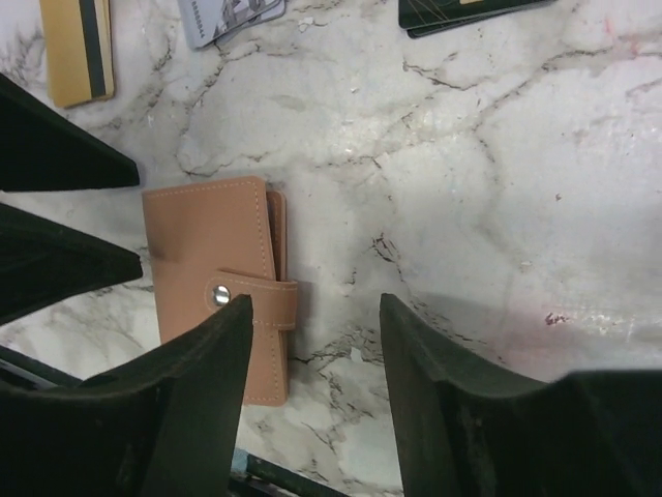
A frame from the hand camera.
1. Say which is nearer to the lens: the spot at pixel (354,476) or the spot at pixel (426,38).
The spot at pixel (426,38) is closest.
2. What depth does the camera see the spot at pixel (187,433) at? Roughly is fine.
Estimated at 8cm.
3. How long would a straight line from the spot at pixel (264,24) to the spot at pixel (357,478) be? Roughly is fine.
They're about 22cm apart.
4. Can you tell how far the spot at pixel (264,24) is from the camera? Roughly is fine.
That's 18cm.
5. how far is the spot at pixel (426,38) from the spot at pixel (187,433) in real life
Roughly is fine.
Somewhere around 15cm.
